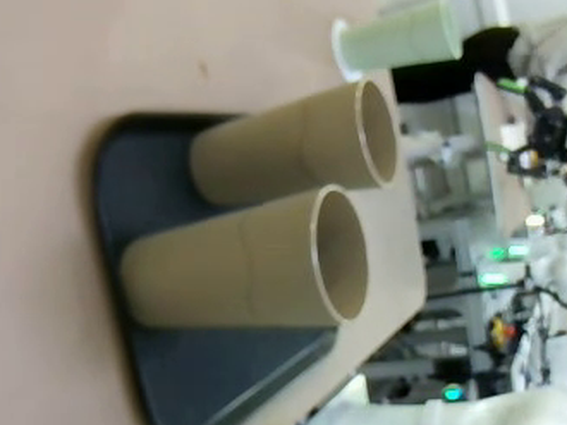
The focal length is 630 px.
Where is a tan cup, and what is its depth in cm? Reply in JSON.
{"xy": [335, 135], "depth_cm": 43.5}
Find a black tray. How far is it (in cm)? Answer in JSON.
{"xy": [201, 379], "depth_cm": 49.5}
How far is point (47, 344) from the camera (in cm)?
35.6
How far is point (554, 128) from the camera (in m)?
0.839
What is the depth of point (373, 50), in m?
0.820
